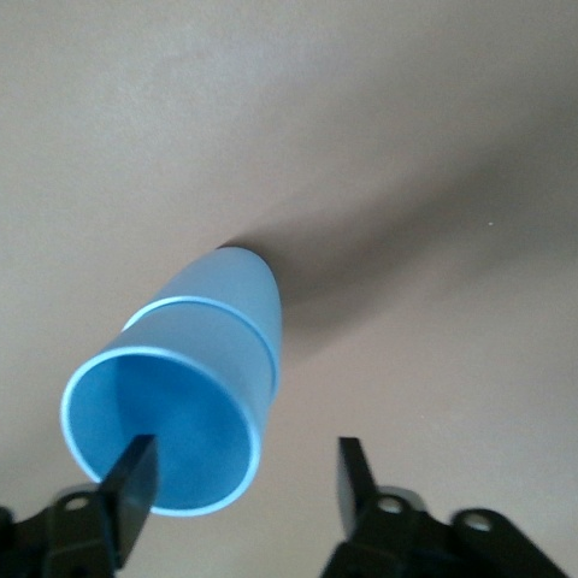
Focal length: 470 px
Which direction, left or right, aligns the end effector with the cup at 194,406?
left
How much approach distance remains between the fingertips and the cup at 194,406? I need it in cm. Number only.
5.8
